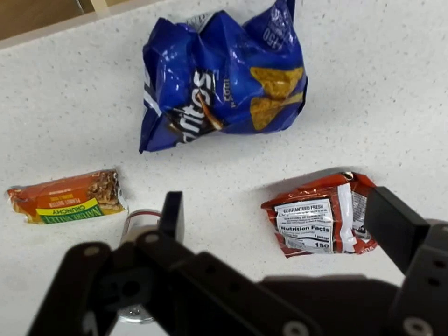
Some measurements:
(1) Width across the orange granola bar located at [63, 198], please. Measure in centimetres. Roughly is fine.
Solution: Maybe 4 cm.
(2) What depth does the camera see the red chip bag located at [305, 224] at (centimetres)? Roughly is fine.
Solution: Looks like 33 cm.
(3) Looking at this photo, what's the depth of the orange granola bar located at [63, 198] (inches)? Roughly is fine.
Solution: 13 in or so.
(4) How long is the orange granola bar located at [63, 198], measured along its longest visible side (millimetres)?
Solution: I make the orange granola bar located at [63, 198] about 114 mm.
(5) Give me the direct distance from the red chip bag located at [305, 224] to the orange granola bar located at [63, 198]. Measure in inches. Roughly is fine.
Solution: Close to 9 in.
